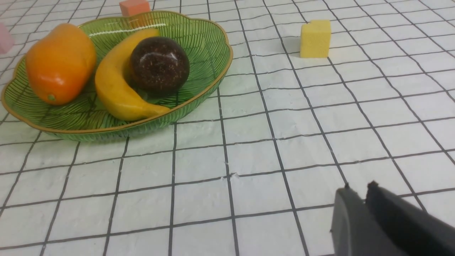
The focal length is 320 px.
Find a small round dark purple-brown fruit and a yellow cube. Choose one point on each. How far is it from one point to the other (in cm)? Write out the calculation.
Small round dark purple-brown fruit: at (158, 59), depth ≈ 33.1 cm
Yellow cube: at (316, 32), depth ≈ 38.7 cm
Offset in the image plane ≈ 18.2 cm
Depth offset = 38.7 − 33.1 = 5.6 cm
Straight-line distance = √(offset in the image plane² + depth offset²) = √(18.2² + 5.6²) = 19.0 cm
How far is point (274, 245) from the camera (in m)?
0.229
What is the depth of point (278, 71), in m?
0.392
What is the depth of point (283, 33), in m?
0.458
